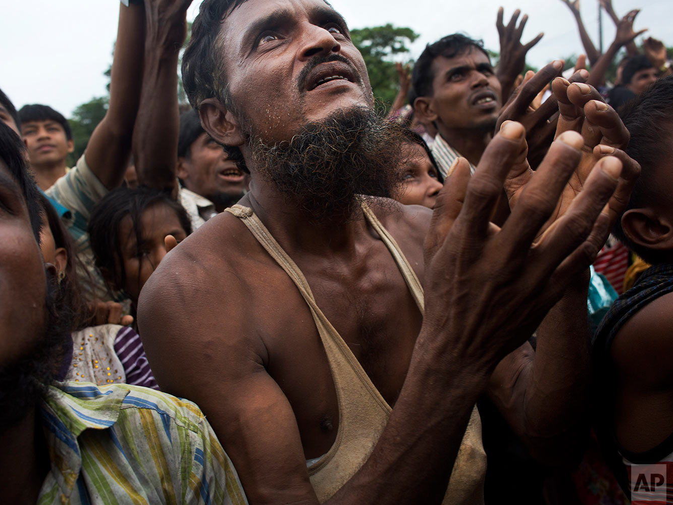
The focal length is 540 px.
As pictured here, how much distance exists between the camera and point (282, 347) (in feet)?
5.84

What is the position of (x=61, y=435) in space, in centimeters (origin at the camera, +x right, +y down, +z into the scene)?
(-69, 46, 136)

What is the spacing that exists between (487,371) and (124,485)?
0.94m

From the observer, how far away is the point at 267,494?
1495 mm

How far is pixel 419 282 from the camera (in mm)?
2141

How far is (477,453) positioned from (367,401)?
447 millimetres

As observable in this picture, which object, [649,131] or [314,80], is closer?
[649,131]

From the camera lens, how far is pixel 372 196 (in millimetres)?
2315

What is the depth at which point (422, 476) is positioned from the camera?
4.58ft

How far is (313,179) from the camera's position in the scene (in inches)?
82.4

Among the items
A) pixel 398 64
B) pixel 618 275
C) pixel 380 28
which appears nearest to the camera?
pixel 618 275

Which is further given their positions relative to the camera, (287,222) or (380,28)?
(380,28)

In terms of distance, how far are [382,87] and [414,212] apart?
79.1ft

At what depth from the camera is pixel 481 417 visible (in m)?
2.67

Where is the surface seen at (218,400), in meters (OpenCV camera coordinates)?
(-0.34, 0.43, 1.58)

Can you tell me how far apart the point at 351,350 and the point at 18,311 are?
1.01m

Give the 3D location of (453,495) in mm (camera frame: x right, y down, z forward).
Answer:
(392, 813, 1827)

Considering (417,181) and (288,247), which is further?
(417,181)

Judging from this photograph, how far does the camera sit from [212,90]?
2.41 m

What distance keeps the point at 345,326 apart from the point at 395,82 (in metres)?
26.2

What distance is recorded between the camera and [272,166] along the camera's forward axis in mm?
2116

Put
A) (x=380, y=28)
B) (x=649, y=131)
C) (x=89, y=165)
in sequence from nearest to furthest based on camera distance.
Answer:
1. (x=649, y=131)
2. (x=89, y=165)
3. (x=380, y=28)

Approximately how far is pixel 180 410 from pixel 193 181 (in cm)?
344
